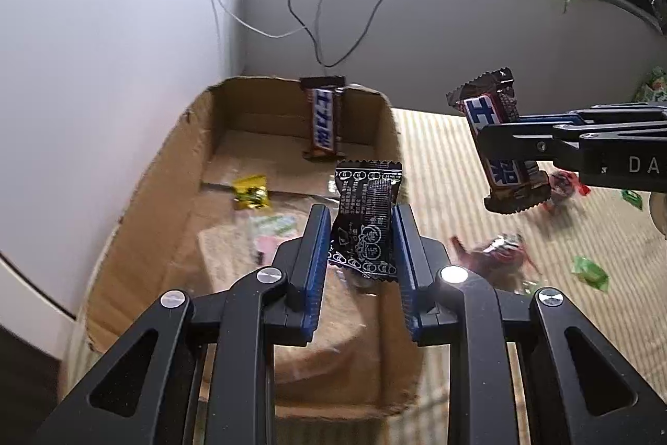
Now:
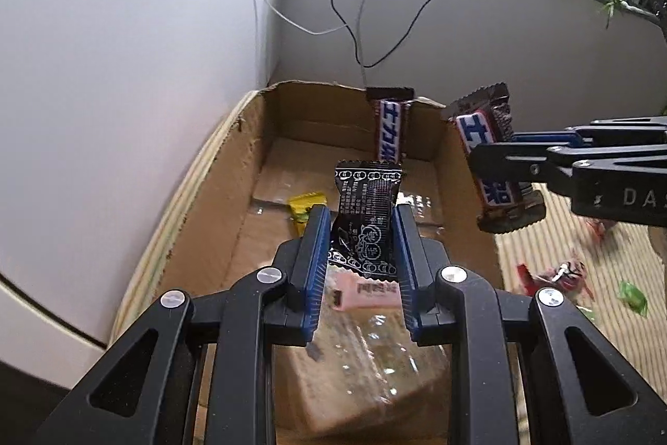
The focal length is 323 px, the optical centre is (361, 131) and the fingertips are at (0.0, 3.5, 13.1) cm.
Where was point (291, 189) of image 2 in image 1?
[237, 173]
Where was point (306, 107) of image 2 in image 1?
[251, 100]
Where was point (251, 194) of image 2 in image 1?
[202, 179]
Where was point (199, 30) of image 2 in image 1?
[158, 39]
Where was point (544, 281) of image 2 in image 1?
[478, 253]
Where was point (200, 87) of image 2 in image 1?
[163, 90]
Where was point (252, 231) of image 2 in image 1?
[201, 211]
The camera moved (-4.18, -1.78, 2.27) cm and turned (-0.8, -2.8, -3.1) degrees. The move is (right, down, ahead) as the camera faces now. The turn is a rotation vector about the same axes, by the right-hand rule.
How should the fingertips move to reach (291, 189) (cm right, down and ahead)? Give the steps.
Same point in image 1: (237, 173)
Lens distortion: too large to triangulate
Depth by eye ≈ 24.8 cm
Right of the camera ≈ -5.5 cm
Down from the camera ≈ 4.6 cm
Offset = (right, down, depth) − fingertips = (-5.5, 4.6, 24.8) − (0.0, 3.5, 13.1) = (-5.5, 1.1, 11.7) cm
Between the fingers? no
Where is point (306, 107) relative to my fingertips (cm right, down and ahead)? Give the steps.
Same point in image 1: (251, 100)
Lens distortion: too large to triangulate
Depth by eye ≈ 28.0 cm
Right of the camera = (x − centre x) × depth ÷ focal length = (306 − 361) × 28.0 ÷ 323 = -4.8 cm
Down from the camera = (y − centre y) × depth ÷ focal length = (107 − 131) × 28.0 ÷ 323 = -2.1 cm
Offset = (right, down, depth) − fingertips = (-4.8, -2.1, 28.0) − (0.0, 3.5, 13.1) = (-4.8, -5.6, 14.9) cm
Between the fingers? no
